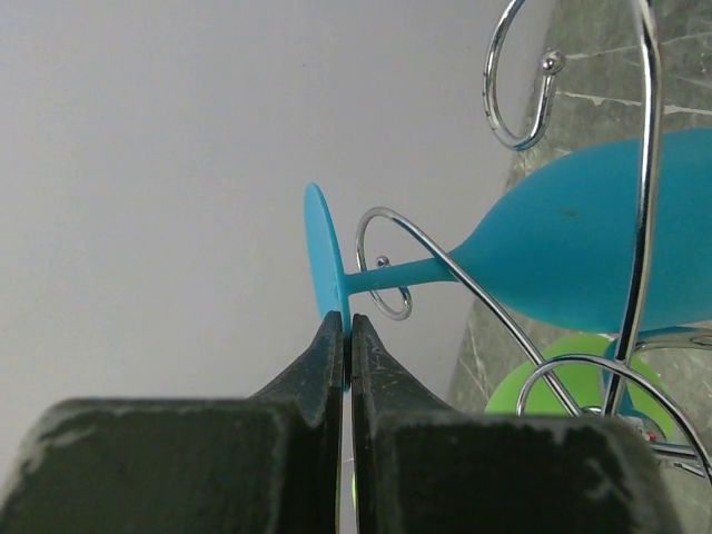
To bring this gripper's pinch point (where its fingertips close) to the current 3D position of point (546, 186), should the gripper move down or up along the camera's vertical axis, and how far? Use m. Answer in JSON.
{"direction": "up", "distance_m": 0.049}

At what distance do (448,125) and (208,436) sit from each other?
1.658 feet

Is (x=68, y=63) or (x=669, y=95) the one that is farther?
(x=669, y=95)

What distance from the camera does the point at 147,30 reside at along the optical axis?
0.336m

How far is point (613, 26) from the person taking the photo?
0.422 metres

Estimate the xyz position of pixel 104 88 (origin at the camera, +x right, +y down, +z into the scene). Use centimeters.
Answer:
(-19.8, -14.4, 34.1)

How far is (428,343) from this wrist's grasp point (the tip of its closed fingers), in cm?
50.1

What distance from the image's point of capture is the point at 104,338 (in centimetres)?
42.4

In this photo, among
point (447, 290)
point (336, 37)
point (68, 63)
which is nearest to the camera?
point (68, 63)

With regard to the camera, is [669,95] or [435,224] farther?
[435,224]

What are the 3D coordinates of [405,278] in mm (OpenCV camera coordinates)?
(18, 3, 153)

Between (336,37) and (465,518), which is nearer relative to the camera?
(465,518)

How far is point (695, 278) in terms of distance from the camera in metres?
0.139

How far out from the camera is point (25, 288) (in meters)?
0.377

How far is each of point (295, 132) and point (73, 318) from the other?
0.273m

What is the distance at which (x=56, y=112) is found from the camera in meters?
0.335

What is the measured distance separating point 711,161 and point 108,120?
0.391 m

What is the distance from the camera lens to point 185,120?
374 mm

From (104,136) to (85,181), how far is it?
42 mm

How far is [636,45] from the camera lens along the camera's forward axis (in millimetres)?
403

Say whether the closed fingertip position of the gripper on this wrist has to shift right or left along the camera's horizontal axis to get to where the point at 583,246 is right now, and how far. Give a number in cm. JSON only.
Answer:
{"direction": "right", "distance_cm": 7.5}

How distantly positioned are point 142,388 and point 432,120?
428 mm

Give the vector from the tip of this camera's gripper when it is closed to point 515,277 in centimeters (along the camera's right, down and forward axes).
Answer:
(5.6, -1.6, 0.4)

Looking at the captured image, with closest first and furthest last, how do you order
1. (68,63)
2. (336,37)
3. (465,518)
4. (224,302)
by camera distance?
1. (465,518)
2. (68,63)
3. (336,37)
4. (224,302)

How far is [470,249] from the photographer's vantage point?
6.35 inches

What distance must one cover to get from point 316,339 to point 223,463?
0.283 feet

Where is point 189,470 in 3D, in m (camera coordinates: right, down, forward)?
(-0.012, 0.014, 0.031)
